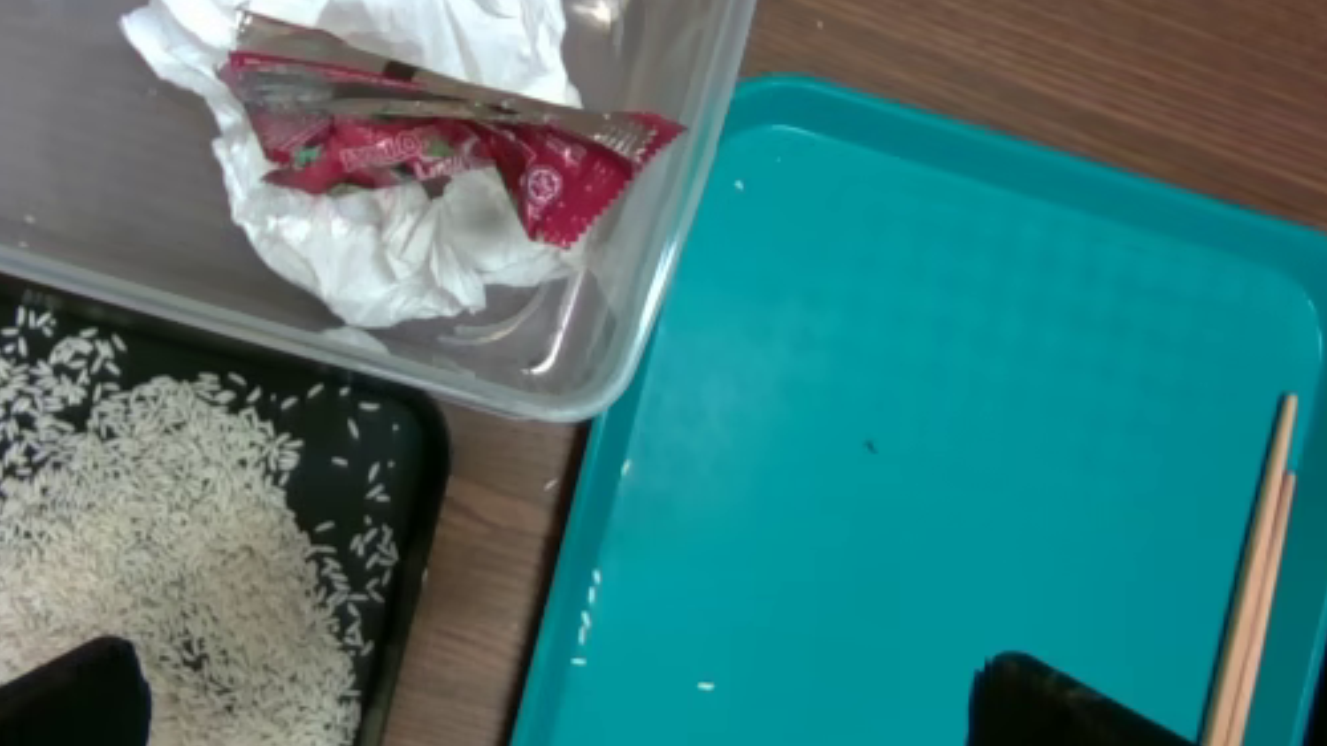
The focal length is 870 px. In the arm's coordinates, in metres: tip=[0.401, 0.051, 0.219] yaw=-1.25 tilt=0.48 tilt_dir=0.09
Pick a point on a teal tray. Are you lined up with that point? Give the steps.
Teal tray: pixel (927, 447)
Spot straight below the gripper: (487, 481)
Gap right in the picture ≈ 0.170 m
Gap up in the picture ≈ 0.013 m
Picture right, in the arm's axes = (cos(yaw), sin(yaw)) = (cos(-1.25), sin(-1.25)) = (0.315, -0.949)
Picture up, in the arm's axes = (-sin(yaw), cos(yaw)) = (0.949, 0.315)
Move = gap right · picture right + gap up · picture up = 0.170 · (0.315, -0.949) + 0.013 · (0.949, 0.315) = (0.066, -0.157) m
Goal = tip + move = (0.401, 0.051) + (0.066, -0.157) = (0.467, -0.106) m
Length of the move = √(0.066² + (-0.157)²) = 0.170 m
Lined up (within 0.02 m)? 0.170 ≥ 0.02, so no
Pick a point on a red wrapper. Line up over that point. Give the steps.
Red wrapper: pixel (356, 128)
Spot straight below the gripper: (487, 481)
Gap right in the picture ≈ -0.041 m
Gap up in the picture ≈ 0.111 m
Picture right, in the arm's axes = (cos(yaw), sin(yaw)) = (cos(-1.25), sin(-1.25)) = (0.315, -0.949)
Picture up, in the arm's axes = (-sin(yaw), cos(yaw)) = (0.949, 0.315)
Move = gap right · picture right + gap up · picture up = -0.041 · (0.315, -0.949) + 0.111 · (0.949, 0.315) = (0.092, 0.074) m
Goal = tip + move = (0.401, 0.051) + (0.092, 0.074) = (0.493, 0.125) m
Length of the move = √(0.092² + 0.074²) = 0.118 m
Lined up before moving (within 0.02 m)? 0.118 ≥ 0.02, so no
